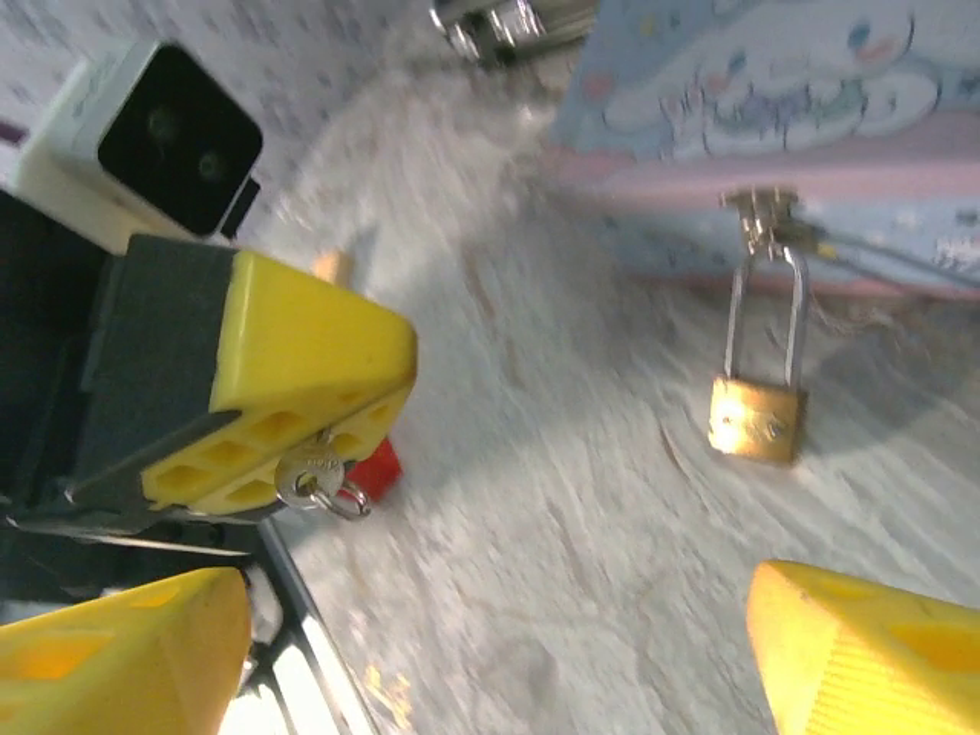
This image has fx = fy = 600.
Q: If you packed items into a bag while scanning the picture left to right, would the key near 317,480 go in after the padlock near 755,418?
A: no
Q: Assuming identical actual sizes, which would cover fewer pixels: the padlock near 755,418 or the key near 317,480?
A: the padlock
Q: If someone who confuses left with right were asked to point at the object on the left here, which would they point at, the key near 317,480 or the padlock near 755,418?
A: the padlock
